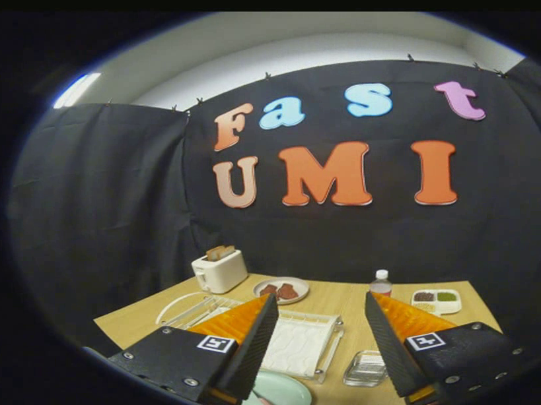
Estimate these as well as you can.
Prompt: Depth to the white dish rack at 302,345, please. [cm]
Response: 39.2 cm from the camera.

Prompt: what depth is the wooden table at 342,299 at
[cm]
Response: 59.1 cm, roughly.

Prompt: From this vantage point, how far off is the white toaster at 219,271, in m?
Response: Around 0.706 m.

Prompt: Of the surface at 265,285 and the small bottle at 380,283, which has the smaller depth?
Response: The small bottle at 380,283, by the look of it.

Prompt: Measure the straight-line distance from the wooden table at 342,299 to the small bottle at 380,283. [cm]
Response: Straight line: 21.1 cm.

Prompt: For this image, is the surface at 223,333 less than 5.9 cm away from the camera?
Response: No

